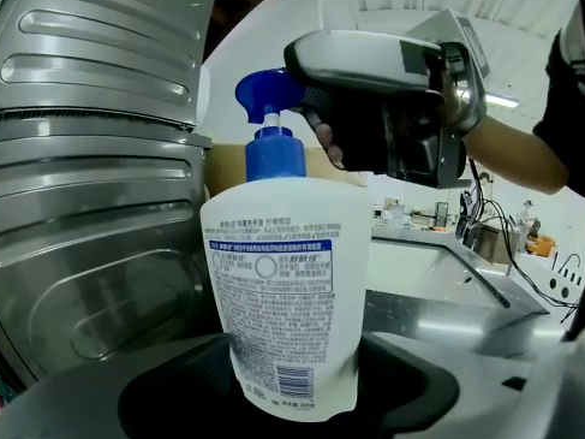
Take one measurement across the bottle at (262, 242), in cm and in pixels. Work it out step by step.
Physical size ≈ 6.6 cm
Opposite edges: (204, 238), (367, 252)
Size in the image = √((367 − 204)² + (252 − 238)²) = 164 px
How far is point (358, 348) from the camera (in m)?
0.077
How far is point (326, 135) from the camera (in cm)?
12.8
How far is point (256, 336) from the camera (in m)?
0.071
